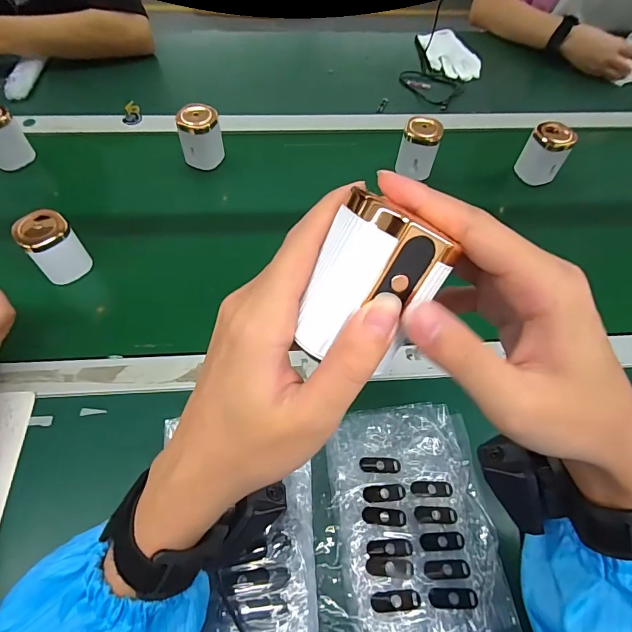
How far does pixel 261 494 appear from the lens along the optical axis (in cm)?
24.9

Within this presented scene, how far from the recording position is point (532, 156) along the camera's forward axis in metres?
0.629

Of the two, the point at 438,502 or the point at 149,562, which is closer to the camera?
the point at 149,562

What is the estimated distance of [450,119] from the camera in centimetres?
73.6

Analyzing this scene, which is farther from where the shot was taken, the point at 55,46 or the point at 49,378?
the point at 55,46

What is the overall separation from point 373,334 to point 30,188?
73.2cm

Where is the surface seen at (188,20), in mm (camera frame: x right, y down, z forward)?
(-249, -578, 817)

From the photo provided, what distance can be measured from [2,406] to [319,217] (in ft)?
1.408

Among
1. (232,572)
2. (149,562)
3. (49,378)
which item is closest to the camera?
(149,562)

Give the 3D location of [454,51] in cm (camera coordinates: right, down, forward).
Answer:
(27.9, -53.2, 84.0)

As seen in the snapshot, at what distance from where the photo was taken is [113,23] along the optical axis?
0.747 m

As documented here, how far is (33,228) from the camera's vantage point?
46.9 centimetres

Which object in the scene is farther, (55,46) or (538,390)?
(55,46)

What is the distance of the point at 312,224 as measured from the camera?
0.194m

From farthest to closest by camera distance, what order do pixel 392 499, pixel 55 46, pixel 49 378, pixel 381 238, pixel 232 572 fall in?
pixel 55 46
pixel 49 378
pixel 392 499
pixel 232 572
pixel 381 238

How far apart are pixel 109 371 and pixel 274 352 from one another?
0.351 m

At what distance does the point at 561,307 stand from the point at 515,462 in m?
0.111

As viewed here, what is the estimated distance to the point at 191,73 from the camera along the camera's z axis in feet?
2.844

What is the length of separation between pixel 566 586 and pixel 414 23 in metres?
1.043

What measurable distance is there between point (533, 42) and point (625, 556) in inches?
39.72

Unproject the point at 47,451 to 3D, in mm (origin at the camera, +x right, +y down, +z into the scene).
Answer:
(-270, 136, 419)

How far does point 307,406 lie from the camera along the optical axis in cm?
17.7

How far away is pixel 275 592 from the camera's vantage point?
0.333 meters
